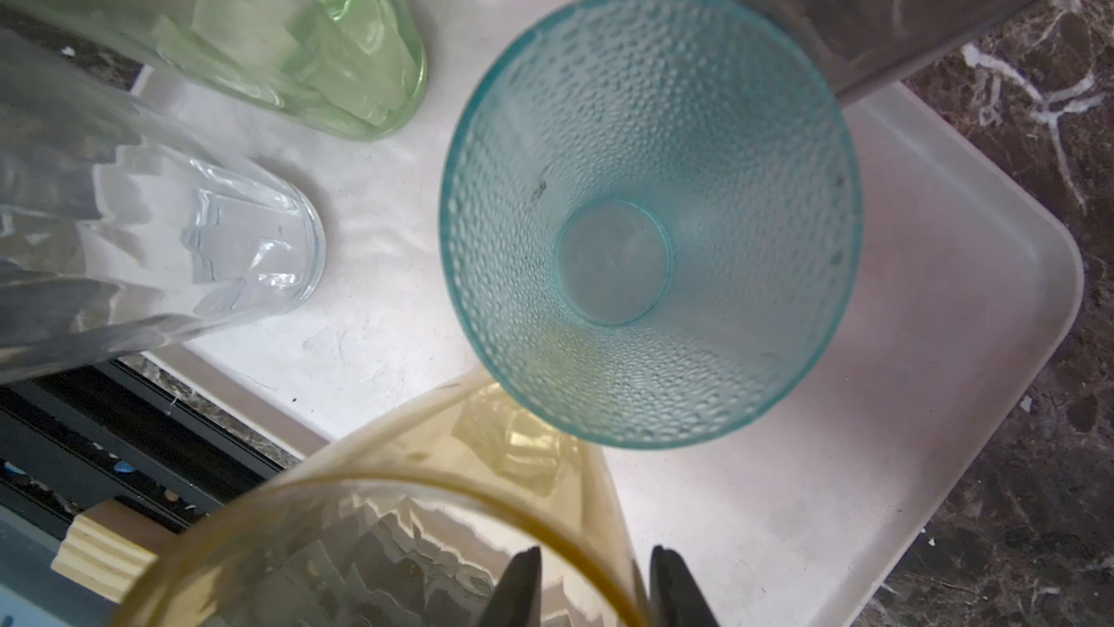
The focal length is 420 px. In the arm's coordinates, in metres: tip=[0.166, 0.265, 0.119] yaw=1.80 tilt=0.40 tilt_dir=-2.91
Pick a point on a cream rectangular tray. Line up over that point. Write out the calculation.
Cream rectangular tray: pixel (791, 509)
Spot straight below the gripper: (588, 431)
Offset right in the image ≈ 0.099 m
Offset up in the image ≈ -0.037 m
Image right, in the arm's axes = (cos(yaw), sin(yaw)) = (cos(1.80), sin(1.80)) = (-0.227, 0.974)
Image up, in the arm's axes = (-sin(yaw), cos(yaw)) = (-0.974, -0.227)
Move = offset right × image right + offset up × image up = 0.099 × (-0.227, 0.974) + (-0.037) × (-0.974, -0.227) = (0.014, 0.105) m
New position = tip + move = (0.166, 0.265) + (0.014, 0.105) = (0.180, 0.370) m
Length of the move = √(0.014² + 0.105²) = 0.106 m
Lined up to begin with (within 0.02 m)? 0.106 ≥ 0.02, so no
